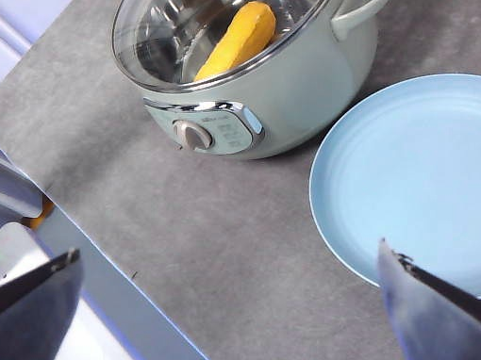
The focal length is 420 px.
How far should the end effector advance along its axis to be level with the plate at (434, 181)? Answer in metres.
Roughly 0.216 metres.
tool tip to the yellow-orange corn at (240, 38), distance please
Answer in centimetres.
Roughly 33.7 centimetres.
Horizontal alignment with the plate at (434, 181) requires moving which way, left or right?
Right.
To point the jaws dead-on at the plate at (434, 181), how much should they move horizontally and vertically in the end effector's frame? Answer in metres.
Right: 0.168 metres, down: 0.059 metres.
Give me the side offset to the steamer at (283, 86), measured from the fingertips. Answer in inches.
Right: 1.6 inches.
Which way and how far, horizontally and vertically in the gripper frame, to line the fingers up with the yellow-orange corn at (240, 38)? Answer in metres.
Right: 0.008 metres, up: 0.050 metres.
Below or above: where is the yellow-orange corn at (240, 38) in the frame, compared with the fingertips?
Above.
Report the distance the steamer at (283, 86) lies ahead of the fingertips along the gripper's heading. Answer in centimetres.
Roughly 23.8 centimetres.
